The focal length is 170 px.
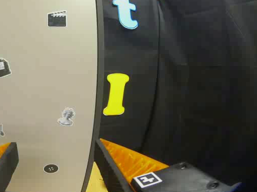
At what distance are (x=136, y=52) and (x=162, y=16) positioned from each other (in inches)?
14.57

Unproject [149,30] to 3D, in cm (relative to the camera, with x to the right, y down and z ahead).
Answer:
(16.8, -46.4, 99.3)

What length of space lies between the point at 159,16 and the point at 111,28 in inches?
16.45

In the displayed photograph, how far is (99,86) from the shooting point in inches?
13.27

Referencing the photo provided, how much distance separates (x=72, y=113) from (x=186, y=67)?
2.469 feet

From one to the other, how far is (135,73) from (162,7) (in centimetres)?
57.0

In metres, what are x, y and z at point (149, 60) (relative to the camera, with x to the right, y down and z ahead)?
(0.142, -0.245, 1.027)

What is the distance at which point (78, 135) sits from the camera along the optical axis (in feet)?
1.142

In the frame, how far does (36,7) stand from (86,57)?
0.168 m

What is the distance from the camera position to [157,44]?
1044 millimetres

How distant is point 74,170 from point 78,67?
0.974ft

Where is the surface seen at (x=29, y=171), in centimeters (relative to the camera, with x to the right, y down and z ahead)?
(-21.4, 23.5, 31.8)

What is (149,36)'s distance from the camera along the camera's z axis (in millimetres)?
998

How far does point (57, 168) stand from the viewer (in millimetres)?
346

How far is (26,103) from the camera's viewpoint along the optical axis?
0.282 meters

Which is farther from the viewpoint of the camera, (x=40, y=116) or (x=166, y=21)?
(x=166, y=21)

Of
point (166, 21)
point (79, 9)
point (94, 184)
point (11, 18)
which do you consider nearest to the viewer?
point (11, 18)

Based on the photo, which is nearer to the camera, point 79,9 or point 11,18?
point 11,18

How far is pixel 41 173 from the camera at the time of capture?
1.089 feet

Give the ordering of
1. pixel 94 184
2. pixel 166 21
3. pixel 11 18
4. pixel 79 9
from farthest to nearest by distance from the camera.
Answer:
1. pixel 166 21
2. pixel 94 184
3. pixel 79 9
4. pixel 11 18

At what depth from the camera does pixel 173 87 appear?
0.968 metres

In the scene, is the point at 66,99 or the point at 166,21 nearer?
the point at 66,99

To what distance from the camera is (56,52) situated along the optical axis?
287 millimetres
